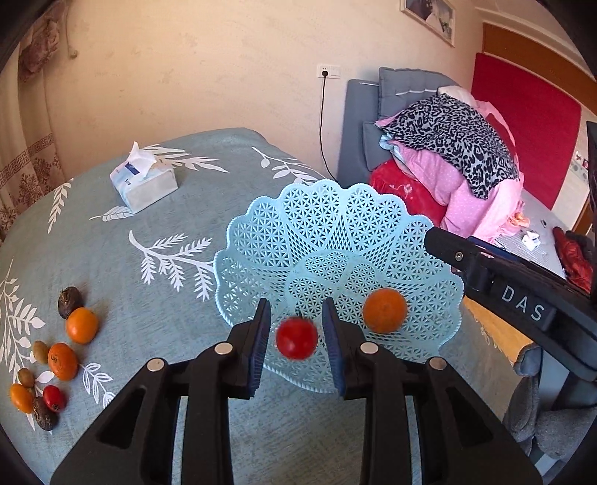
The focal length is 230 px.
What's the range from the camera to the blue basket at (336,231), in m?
0.260 m
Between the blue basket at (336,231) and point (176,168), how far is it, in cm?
33.7 cm
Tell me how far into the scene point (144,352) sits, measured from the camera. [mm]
160 mm
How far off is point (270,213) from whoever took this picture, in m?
0.237 m
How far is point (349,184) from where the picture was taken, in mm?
1583 mm
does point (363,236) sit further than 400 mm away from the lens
No
